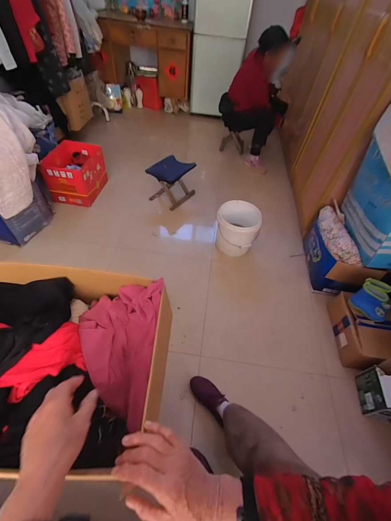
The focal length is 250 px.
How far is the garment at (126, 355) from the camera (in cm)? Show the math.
Edges: (155, 280), (132, 432)
Actual span ≈ 30.9 cm
Span in pixels = √((155 - 132)² + (432 - 280)²) = 154 px
Distance = focal length · actual span / span in pixels = 250 · 30.9 / 154 = 50.2 cm
